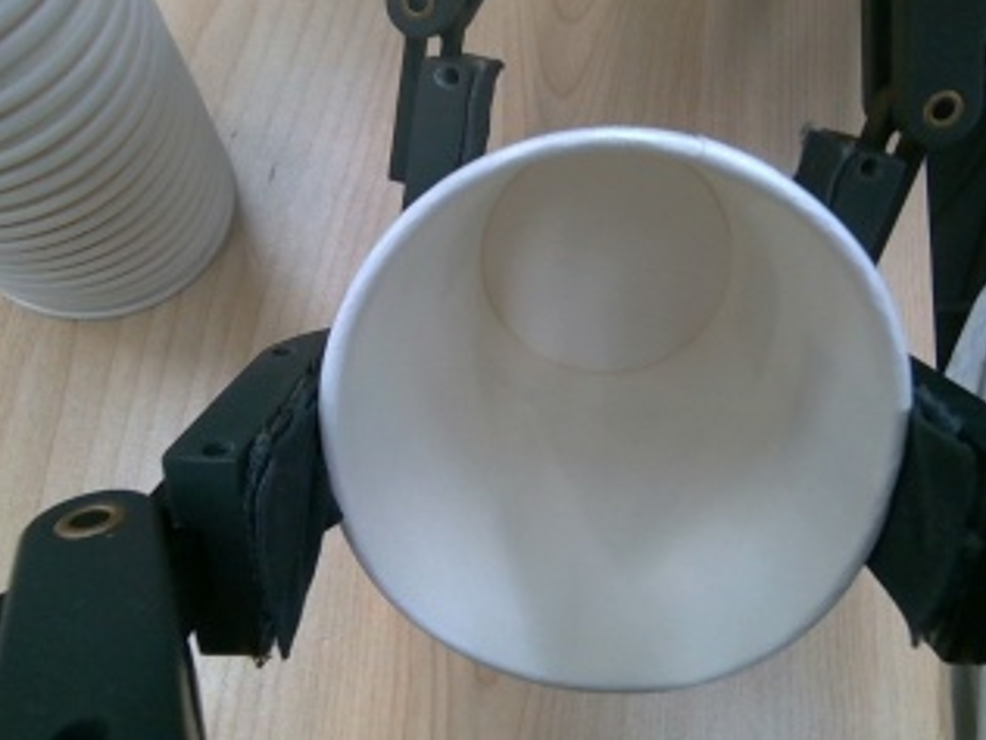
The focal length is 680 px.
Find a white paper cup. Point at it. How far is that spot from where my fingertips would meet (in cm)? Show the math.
Where the fingertips would meet: at (565, 377), depth ≈ 11.2 cm
White paper cup: at (619, 366), depth ≈ 15.7 cm
Forward = object depth - fingertip depth = 15.7 - 11.2 = 4.5 cm
Right of the fingertips ≈ 1.6 cm
Down from the fingertips ≈ -0.2 cm
Distance = √(forward² + right² + down²) = √(4.5² + 1.6² + (-0.2)²) = 4.8 cm
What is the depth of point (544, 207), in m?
0.135
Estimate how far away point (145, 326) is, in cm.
18.2
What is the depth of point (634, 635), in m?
0.092
